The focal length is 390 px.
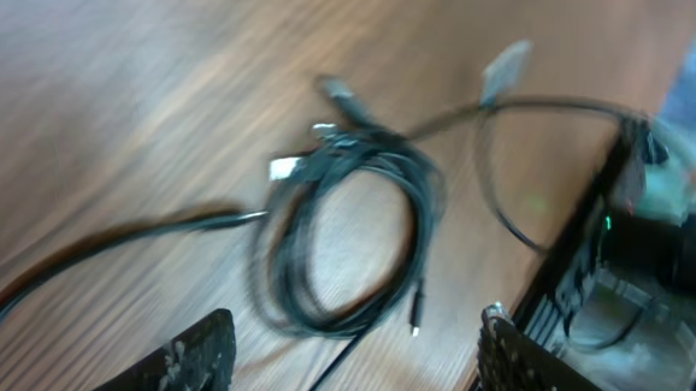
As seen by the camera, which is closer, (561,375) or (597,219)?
(561,375)

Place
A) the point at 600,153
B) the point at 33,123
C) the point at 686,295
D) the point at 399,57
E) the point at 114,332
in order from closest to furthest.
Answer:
1. the point at 33,123
2. the point at 114,332
3. the point at 399,57
4. the point at 686,295
5. the point at 600,153

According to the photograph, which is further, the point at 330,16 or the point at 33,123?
the point at 330,16

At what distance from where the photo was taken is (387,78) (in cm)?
24.6

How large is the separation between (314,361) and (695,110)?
3.480ft

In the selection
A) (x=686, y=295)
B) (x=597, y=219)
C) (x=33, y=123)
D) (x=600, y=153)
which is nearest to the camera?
(x=33, y=123)

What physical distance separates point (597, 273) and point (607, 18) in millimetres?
265

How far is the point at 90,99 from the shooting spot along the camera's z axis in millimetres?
165

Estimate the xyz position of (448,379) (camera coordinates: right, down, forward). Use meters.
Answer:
(0.092, 0.168, 0.353)

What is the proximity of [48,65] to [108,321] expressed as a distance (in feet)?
0.375

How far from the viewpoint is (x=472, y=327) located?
1.176 ft

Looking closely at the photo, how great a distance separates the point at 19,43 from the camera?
0.492ft

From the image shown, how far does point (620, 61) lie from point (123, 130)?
1.581 feet

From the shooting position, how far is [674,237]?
33.0cm

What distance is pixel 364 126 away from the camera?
0.801ft

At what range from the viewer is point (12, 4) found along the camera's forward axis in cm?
14.7

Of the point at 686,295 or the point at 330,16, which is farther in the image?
the point at 686,295

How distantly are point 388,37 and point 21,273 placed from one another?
219mm

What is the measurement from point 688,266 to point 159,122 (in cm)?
40.3

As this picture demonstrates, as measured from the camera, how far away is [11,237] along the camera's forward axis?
16.0cm

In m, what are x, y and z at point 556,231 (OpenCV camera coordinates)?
(0.224, 0.039, 0.410)

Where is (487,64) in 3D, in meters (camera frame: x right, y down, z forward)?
(0.107, -0.101, 0.295)

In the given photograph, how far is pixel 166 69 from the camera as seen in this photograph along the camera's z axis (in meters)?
0.178
